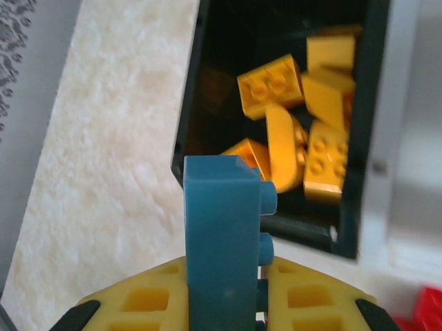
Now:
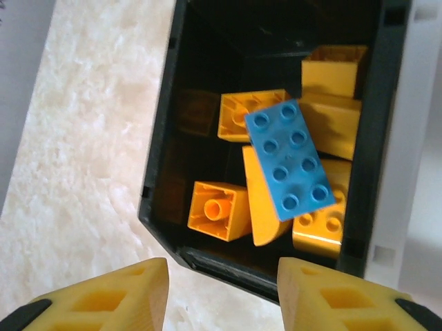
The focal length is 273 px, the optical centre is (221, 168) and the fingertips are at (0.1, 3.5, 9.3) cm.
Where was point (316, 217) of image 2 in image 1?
[324, 167]
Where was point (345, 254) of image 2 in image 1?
[351, 172]
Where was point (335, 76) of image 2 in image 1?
[336, 50]
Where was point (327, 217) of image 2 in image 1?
[334, 166]
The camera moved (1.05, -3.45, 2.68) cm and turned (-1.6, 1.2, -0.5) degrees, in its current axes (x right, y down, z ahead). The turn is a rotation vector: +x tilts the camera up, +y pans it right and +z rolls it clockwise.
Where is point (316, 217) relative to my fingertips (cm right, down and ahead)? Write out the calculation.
Same point in image 1: (324, 167)
Lens distortion: small
Corrected for the turn = (324, 167) rotated by (1.6, -1.2, 0.5) degrees = (318, 160)
Disparity in y = 160 - 217 = -57 px
Pixels from centre = 160 - 168 = -8 px
Depth = (focal length * move down - pixels from centre * move ahead) / disparity = (273 * (-3.45) - (-8) * 2.68) / (-57) = (-941.85 - (-21.44)) / (-57) = -920.41 / (-57) = 16.1 cm
Right of the camera = (x - centre x) * depth / focal length = (316 - 221) * 16.1 / 273 = 5.6 cm
Down from the camera = (y - centre y) * depth / focal length = (217 - 168) * 16.1 / 273 = 2.9 cm
Offset = (right, down, depth) - fingertips = (5.6, 2.9, 16.1) - (0.1, 3.5, 9.3) = (5.5, -0.6, 6.8) cm
Between the fingers? no
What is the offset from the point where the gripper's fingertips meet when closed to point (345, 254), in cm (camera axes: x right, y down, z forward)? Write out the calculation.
Same point in image 1: (351, 172)
Lens distortion: small
Corrected for the turn = (351, 172) rotated by (1.6, -1.2, 0.5) degrees = (344, 165)
Disparity in y = 165 - 254 = -89 px
Pixels from centre = 165 - 168 = -3 px
Depth = (focal length * move down - pixels from centre * move ahead) / disparity = (273 * (-3.45) - (-3) * 2.68) / (-89) = (-941.85 - (-8.04)) / (-89) = -933.81 / (-89) = 10.5 cm
Right of the camera = (x - centre x) * depth / focal length = (345 - 221) * 10.5 / 273 = 4.8 cm
Down from the camera = (y - centre y) * depth / focal length = (254 - 168) * 10.5 / 273 = 3.3 cm
Offset = (right, down, depth) - fingertips = (4.8, 3.3, 10.5) - (0.1, 3.5, 9.3) = (4.7, -0.2, 1.2) cm
Between the fingers? maybe
